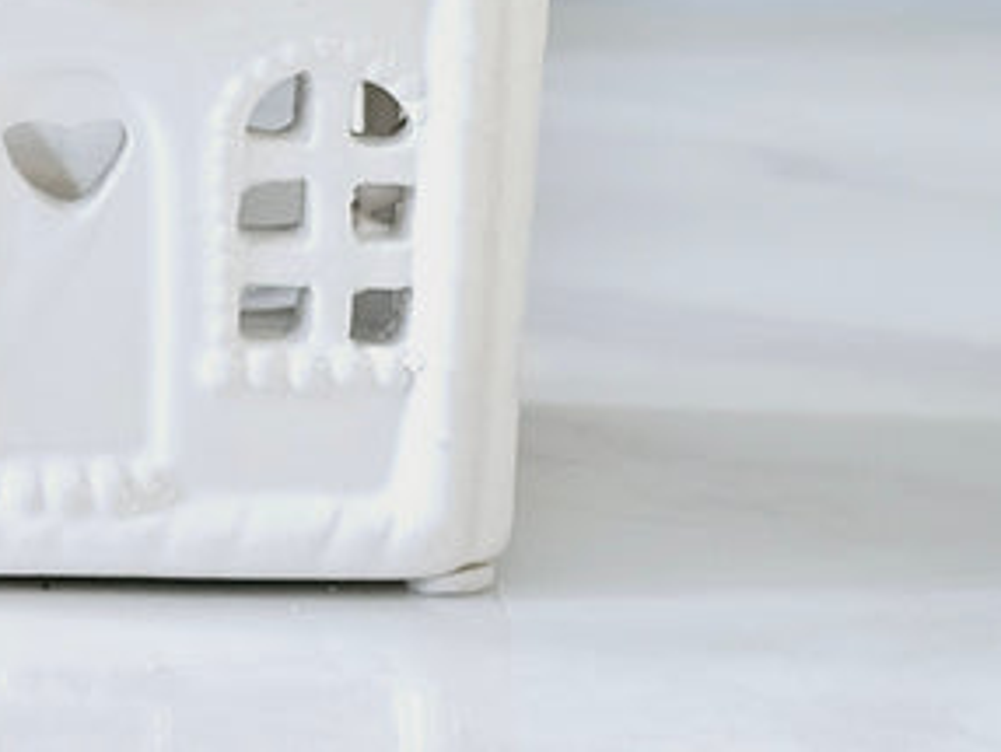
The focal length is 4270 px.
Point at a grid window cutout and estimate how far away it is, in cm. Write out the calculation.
Location: (320, 236)
Endpoints: (320, 344), (327, 75)
Span in the image = sqrt((327 - 320)^2 + (344 - 75)^2) = 269 px
Physical span ≈ 2.7 cm
Distance = focal length * physical span / span in the image = 4270 * 2.7 / 269 = 42.9 cm
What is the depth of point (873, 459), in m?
0.476
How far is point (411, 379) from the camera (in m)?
0.428
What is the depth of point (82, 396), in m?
0.428
